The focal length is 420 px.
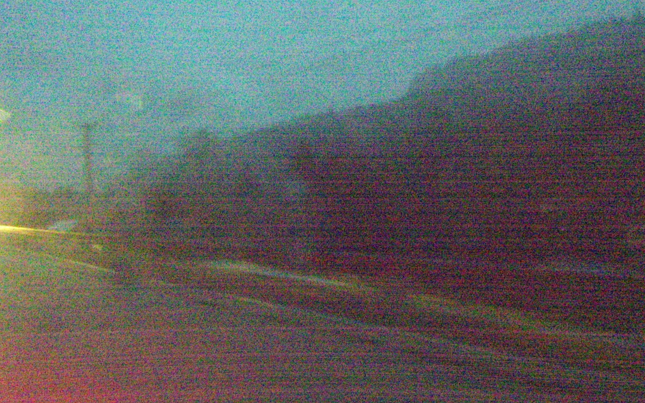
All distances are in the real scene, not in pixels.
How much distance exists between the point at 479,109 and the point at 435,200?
507cm

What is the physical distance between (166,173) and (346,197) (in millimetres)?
23466

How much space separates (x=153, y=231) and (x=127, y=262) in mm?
33188

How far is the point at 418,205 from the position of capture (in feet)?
78.8

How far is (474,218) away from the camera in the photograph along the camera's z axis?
17730mm

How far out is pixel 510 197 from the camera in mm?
18139

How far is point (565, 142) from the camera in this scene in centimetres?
1610

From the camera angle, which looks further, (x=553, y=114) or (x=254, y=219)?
(x=254, y=219)

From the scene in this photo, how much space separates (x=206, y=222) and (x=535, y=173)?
85.2 ft

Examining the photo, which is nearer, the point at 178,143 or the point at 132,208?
the point at 132,208

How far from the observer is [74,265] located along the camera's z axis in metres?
11.9

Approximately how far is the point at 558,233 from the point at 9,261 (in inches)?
763

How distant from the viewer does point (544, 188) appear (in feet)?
53.7

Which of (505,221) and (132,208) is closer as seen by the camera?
(505,221)

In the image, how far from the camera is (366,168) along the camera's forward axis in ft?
77.8

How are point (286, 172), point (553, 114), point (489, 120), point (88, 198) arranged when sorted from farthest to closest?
point (286, 172) > point (88, 198) > point (553, 114) > point (489, 120)

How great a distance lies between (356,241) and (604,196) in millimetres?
10836

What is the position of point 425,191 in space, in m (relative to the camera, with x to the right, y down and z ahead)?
(5.63, -0.55, 23.25)

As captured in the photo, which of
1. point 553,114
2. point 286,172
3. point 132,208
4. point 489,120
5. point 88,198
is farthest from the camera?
point 286,172

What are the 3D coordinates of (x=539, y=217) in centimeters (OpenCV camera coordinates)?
(812, 58, 1591)

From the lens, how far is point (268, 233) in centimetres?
3033

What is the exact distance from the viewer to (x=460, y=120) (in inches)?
882

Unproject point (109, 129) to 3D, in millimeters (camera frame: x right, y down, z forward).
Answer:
(-1669, -551, 3330)
